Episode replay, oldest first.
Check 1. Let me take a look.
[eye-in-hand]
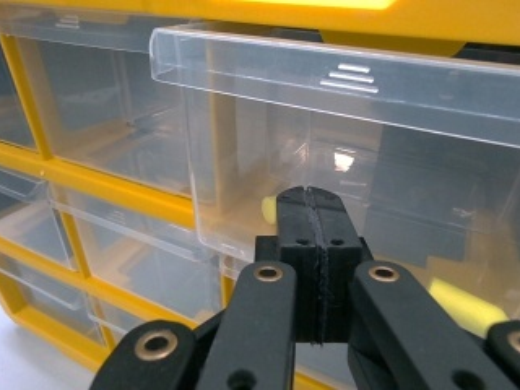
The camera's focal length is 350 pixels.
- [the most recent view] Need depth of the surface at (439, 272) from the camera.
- 12.3 cm
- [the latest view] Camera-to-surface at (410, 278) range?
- 7.0 cm
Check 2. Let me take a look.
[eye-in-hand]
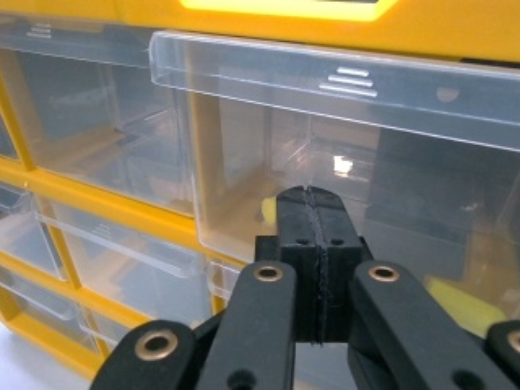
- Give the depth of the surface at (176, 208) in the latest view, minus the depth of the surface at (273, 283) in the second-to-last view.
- 9.6 cm
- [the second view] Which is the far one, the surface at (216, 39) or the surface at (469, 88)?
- the surface at (216, 39)
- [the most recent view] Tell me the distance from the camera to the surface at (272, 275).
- 7.4 cm
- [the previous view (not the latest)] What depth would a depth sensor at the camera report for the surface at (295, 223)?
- 9.3 cm
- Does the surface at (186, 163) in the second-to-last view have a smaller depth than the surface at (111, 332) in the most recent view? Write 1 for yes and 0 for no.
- 1
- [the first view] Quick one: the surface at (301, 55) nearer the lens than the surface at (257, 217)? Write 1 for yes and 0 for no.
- 1
